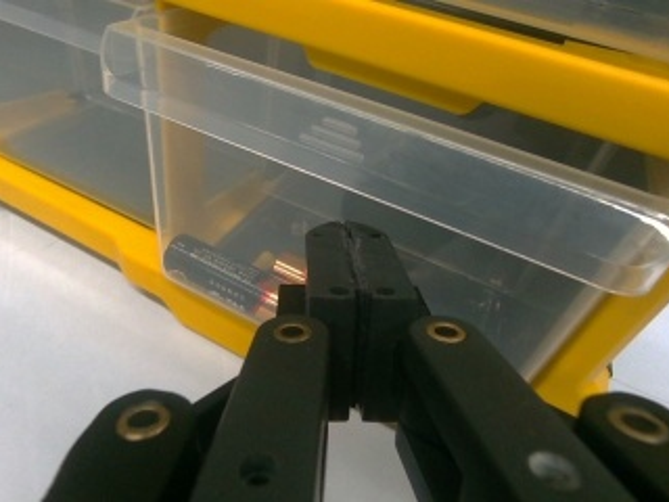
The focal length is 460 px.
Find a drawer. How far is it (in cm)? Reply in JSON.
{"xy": [15, 47], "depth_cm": 14.9}
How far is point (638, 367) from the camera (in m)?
0.189
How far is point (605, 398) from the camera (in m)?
0.060
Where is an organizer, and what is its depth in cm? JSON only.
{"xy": [536, 218], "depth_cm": 7.9}
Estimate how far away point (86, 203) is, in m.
0.177
